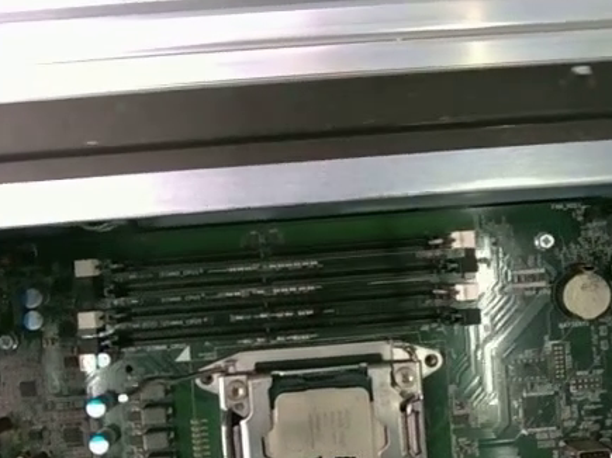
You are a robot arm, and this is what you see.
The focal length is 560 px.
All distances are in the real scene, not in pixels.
The segment joining pixel x=443, y=457 and pixel x=192, y=271 has a length of 13.1cm.
Seen from the camera, pixel x=132, y=217 lies at a depth of 8.4cm.
The segment joining pixel x=132, y=217 and pixel x=248, y=92 has a length of 2.5cm.
The camera sees pixel x=609, y=212 at a depth of 24.0cm.
